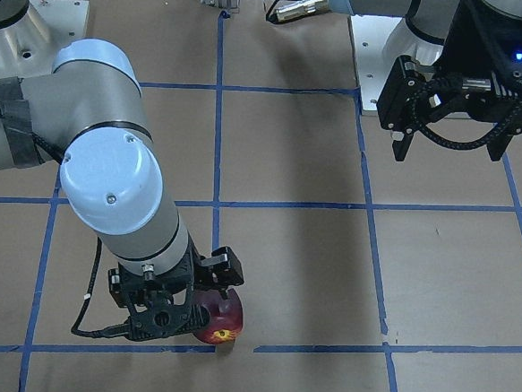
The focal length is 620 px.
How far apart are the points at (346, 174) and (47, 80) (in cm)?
56.5
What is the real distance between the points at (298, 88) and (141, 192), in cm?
66.9
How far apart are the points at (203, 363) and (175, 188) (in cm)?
29.4
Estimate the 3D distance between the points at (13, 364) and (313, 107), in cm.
63.3
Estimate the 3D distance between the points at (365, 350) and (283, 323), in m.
0.12
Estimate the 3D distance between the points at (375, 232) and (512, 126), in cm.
42.3
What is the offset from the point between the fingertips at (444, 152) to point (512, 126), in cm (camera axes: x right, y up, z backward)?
4.7, 1.6, 4.3
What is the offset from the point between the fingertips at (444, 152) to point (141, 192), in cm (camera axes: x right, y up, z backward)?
-26.8, -4.7, 9.2
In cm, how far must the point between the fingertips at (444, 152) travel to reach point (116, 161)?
30.3
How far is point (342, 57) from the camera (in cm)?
114.6
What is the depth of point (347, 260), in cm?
93.2
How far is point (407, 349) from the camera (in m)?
0.87
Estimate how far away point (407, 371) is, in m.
0.85
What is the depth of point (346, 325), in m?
0.88
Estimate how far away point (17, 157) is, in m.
0.55
